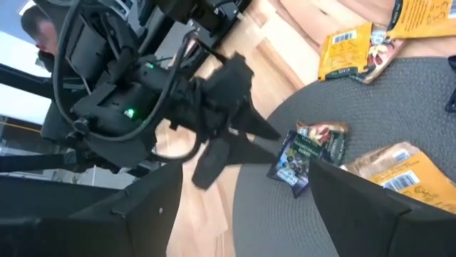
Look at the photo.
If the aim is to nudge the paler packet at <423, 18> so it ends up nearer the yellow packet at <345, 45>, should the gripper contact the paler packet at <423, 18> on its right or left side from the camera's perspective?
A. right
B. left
A. right
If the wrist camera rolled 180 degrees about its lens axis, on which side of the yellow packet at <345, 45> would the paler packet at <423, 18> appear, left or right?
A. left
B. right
A. left
